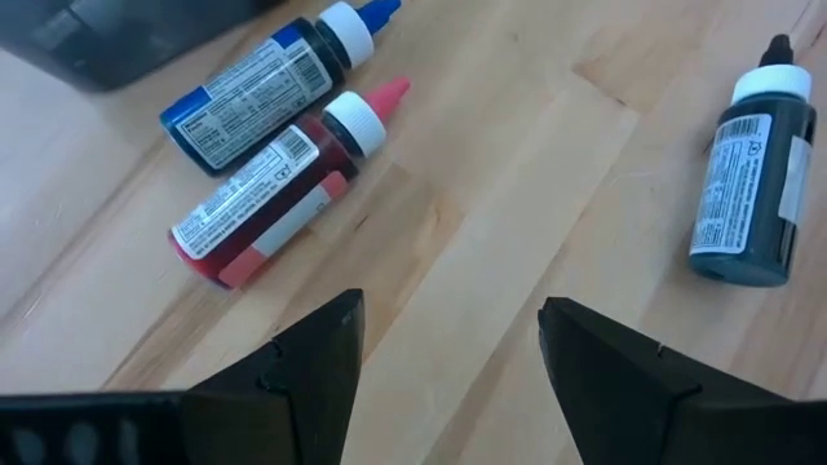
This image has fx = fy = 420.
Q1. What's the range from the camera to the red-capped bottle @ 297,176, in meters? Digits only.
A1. 0.165

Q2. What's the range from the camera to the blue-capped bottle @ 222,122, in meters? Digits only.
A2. 0.171

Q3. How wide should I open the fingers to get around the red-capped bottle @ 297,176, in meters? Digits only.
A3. 0.033

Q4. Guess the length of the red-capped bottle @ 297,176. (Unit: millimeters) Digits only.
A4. 120

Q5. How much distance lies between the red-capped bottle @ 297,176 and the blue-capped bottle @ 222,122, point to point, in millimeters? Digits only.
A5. 40

